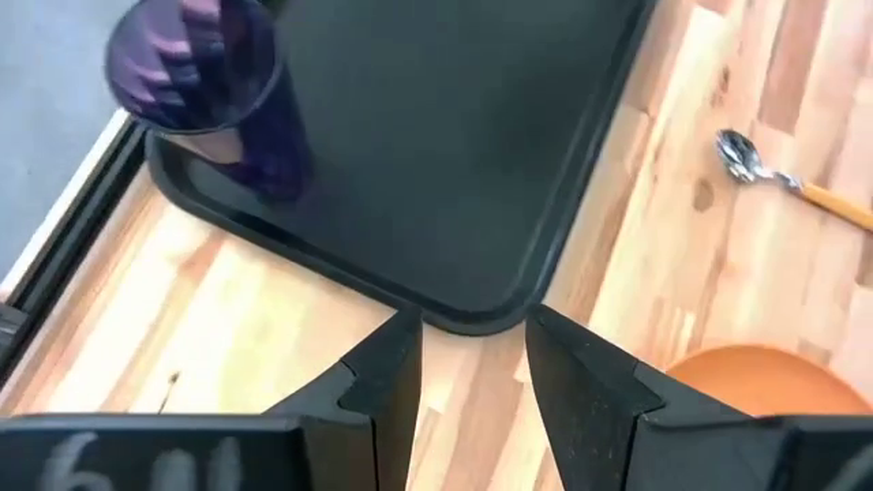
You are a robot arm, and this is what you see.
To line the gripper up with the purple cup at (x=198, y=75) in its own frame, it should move 16 cm left and 6 cm up.
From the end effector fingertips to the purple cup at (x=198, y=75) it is 27 cm.
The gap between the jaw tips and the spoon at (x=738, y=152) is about 42 cm.
